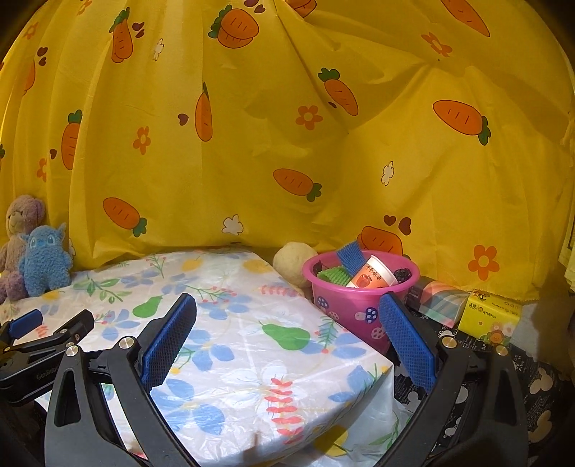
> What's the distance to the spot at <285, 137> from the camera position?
66.0 centimeters
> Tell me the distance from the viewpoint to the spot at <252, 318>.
38.7 centimeters
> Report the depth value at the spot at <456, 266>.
42.5 centimeters
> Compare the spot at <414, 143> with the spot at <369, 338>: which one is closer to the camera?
the spot at <369, 338>
